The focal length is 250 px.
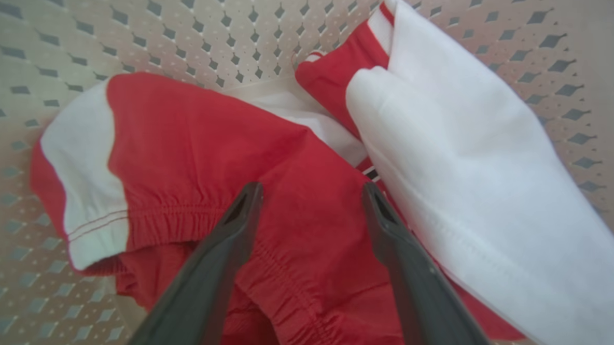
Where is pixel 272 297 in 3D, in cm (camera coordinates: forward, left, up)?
(10.2, 1.4, -5.2)

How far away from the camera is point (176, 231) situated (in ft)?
0.361

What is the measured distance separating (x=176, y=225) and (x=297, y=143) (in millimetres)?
66

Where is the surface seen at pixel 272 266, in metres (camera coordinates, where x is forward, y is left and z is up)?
(0.105, 0.014, -0.040)

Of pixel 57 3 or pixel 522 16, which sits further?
pixel 522 16

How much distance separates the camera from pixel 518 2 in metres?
0.114

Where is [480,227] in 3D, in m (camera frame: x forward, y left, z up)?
(0.093, -0.067, -0.021)

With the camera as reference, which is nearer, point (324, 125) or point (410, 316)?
point (410, 316)

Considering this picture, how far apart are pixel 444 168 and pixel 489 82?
4.9 cm

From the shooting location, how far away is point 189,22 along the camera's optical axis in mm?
104

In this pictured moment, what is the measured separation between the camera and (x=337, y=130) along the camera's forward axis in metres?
0.141

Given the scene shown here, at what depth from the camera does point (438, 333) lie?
0.178 feet

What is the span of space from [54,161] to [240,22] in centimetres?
10.4

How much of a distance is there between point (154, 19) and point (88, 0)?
0.022 meters

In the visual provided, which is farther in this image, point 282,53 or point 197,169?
point 282,53

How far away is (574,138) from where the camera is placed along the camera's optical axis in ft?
0.394

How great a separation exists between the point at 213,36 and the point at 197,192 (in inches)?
2.84

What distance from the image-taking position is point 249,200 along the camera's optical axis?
9.5cm

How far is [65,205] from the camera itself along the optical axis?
105 mm

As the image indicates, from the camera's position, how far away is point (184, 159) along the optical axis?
11.4 cm

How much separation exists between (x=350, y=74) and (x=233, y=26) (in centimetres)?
6.0
